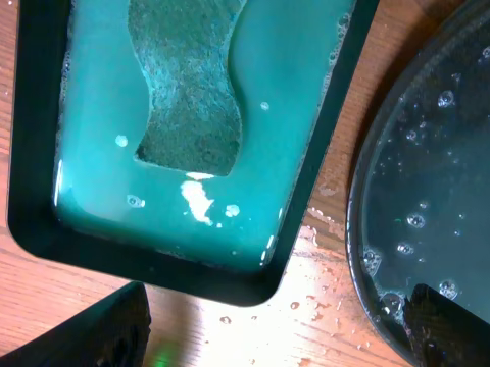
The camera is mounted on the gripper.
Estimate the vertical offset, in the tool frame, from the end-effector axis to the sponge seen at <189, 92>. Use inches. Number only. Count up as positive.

1.2

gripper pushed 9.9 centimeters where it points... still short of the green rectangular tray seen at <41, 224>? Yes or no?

Yes

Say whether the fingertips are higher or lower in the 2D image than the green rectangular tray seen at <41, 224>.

Lower

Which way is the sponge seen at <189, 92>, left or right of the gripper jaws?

left

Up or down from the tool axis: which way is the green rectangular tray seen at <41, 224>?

down

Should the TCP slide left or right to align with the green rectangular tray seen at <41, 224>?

left

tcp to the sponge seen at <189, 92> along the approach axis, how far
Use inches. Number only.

5.9

